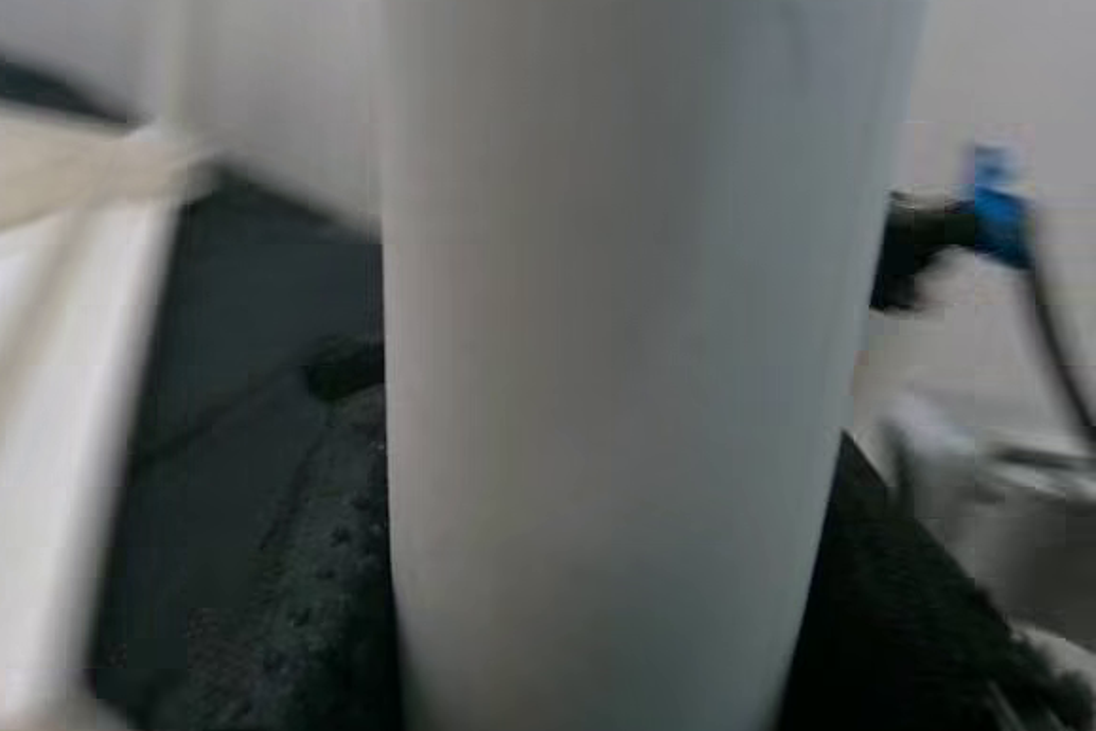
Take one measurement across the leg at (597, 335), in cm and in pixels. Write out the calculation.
True size ≈ 4.0 cm
Edge pixels: (387, 335), (860, 335)
Size in the image = 860 − 387 = 473 px
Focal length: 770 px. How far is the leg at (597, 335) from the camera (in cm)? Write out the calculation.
Depth = focal length × true size ÷ size in the image = 770 × 4.0 ÷ 473 = 6.5 cm
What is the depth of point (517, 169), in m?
0.059
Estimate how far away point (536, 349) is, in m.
0.060
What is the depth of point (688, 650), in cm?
5.7
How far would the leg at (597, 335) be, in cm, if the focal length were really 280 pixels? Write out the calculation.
Depth = focal length × true size ÷ size in the image = 280 × 4.0 ÷ 473 = 2.4 cm
